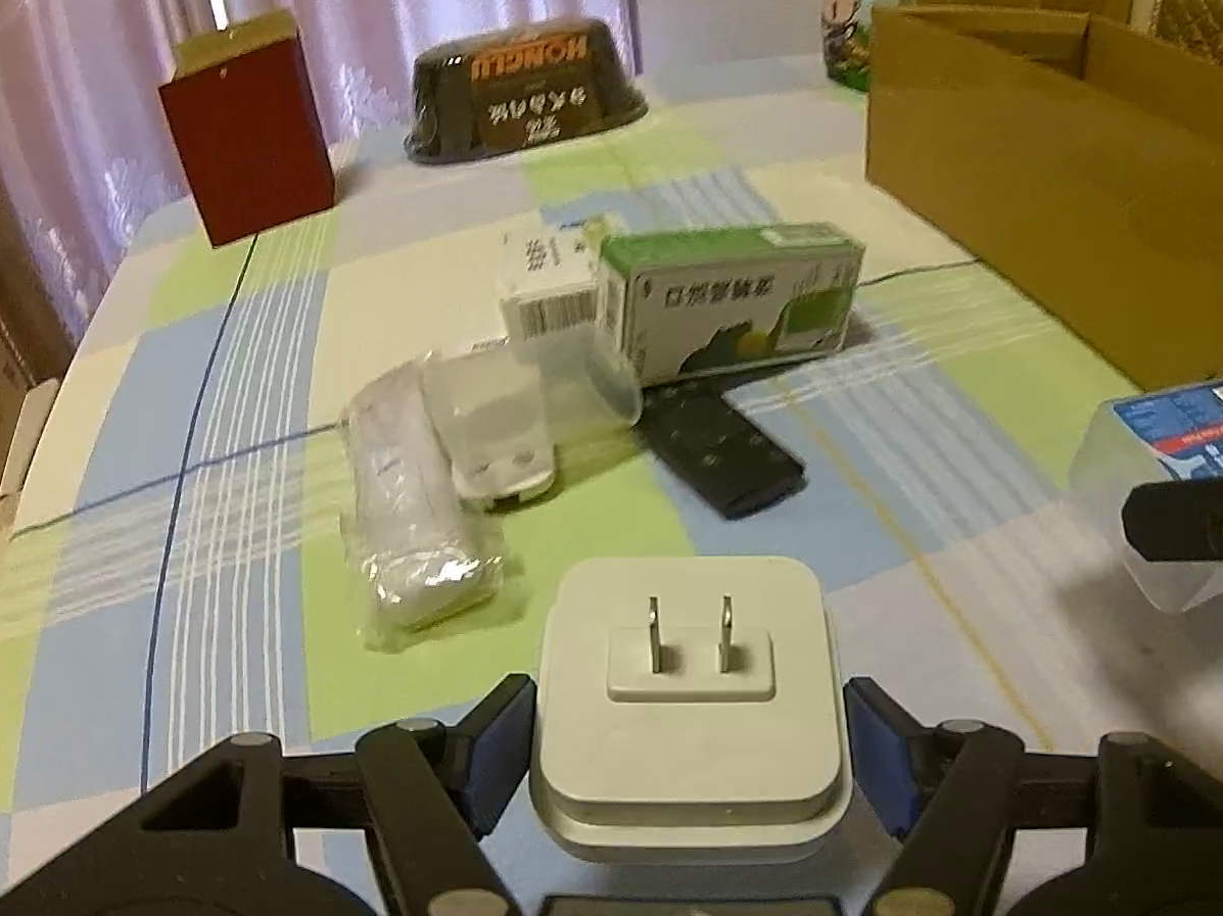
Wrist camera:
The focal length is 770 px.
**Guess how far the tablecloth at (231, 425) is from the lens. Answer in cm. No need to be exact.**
34 cm

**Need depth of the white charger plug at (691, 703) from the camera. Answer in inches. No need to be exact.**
5 in

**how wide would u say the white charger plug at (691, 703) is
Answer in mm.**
54 mm

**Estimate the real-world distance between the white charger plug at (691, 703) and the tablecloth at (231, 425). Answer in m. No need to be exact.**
0.32 m

